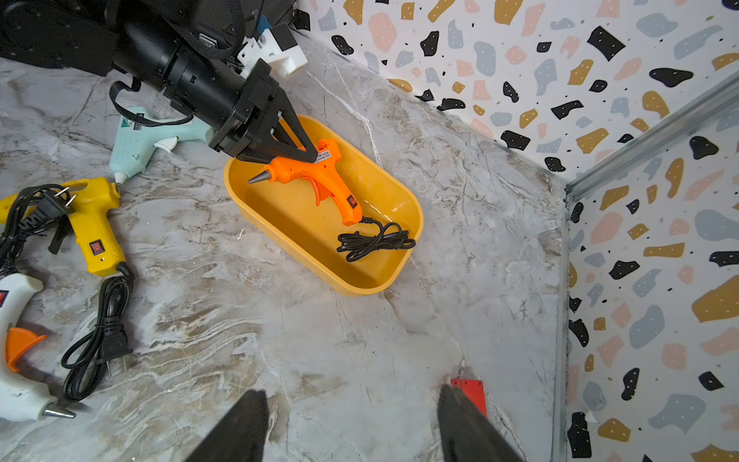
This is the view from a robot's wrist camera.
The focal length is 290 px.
Is it the case that the mint gun near (140, 145) is closer to the camera than the surface at (501, 294)? Reply YES or NO.
YES

closer to camera: the surface at (468, 407) or the orange glue gun near (319, 177)?
The surface at (468, 407)

Is the surface at (343, 217) more than 180 mm from where the picture was taken? Reply YES or NO.
YES

Give me the depth of the surface at (136, 138). No need to be exact.
363 mm

What's the depth of the surface at (677, 155) in this frame? No need to be exact.
498 mm

